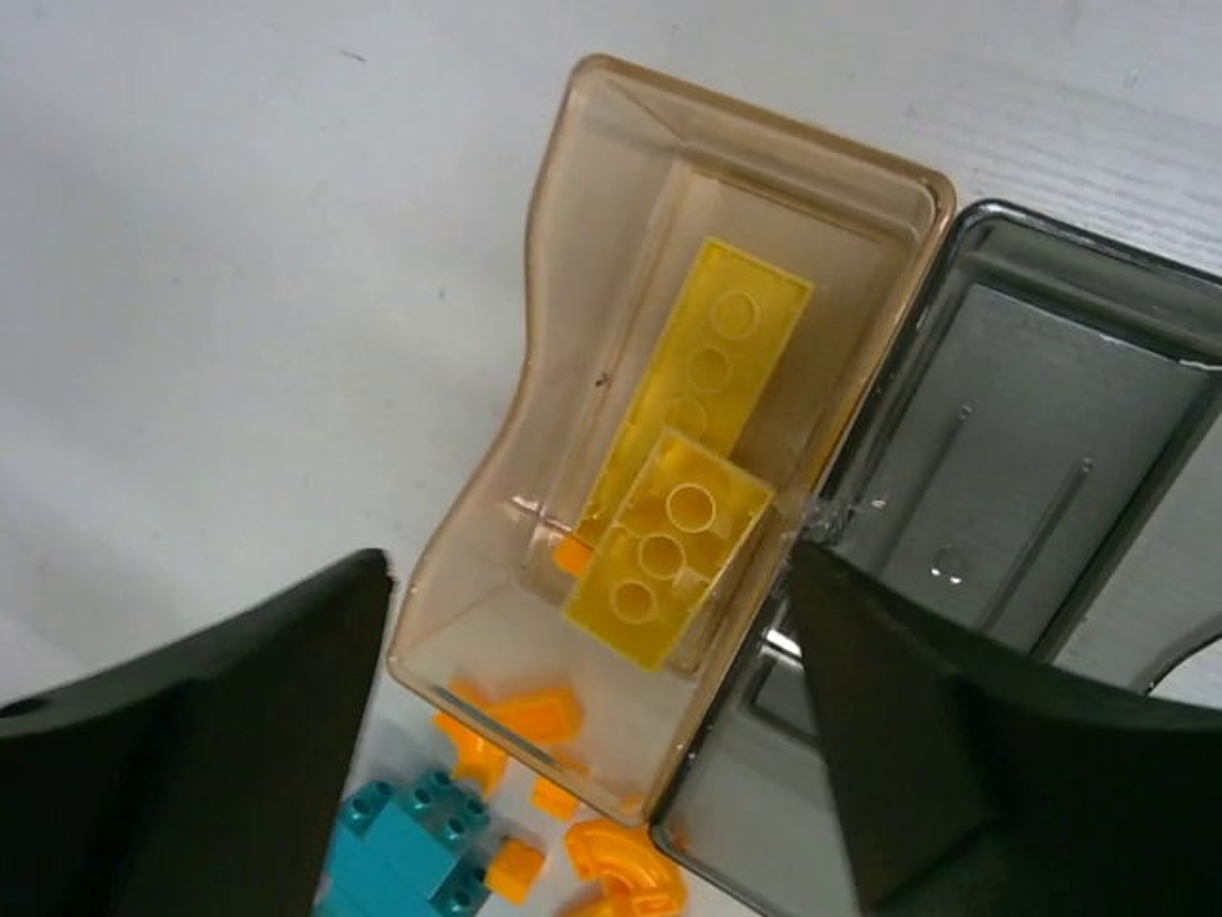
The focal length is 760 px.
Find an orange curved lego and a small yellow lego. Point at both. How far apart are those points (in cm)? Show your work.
Orange curved lego: at (617, 854), depth ≈ 24.9 cm
Small yellow lego: at (694, 507), depth ≈ 19.1 cm
Offset across the image ≈ 12.0 cm
Depth offset = 24.9 − 19.1 = 5.8 cm
Straight-line distance = √(offset across the image² + depth offset²) = √(12.0² + 5.8²) = 13.3 cm
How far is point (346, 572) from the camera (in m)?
0.13
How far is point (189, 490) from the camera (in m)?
0.31
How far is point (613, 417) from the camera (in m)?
0.23
